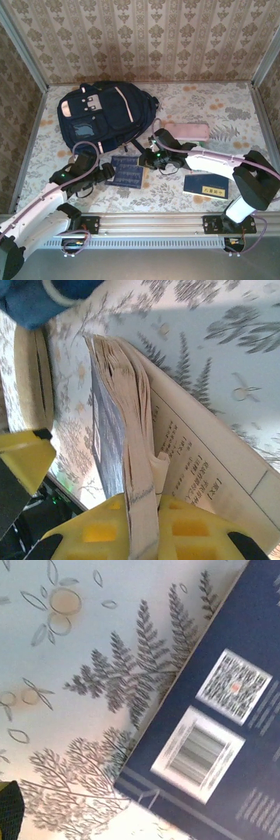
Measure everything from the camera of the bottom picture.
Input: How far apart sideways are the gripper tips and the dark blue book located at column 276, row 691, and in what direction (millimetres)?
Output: Estimate: 51 mm right.
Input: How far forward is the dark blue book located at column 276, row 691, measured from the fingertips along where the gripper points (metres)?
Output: Around 0.048 m to go.
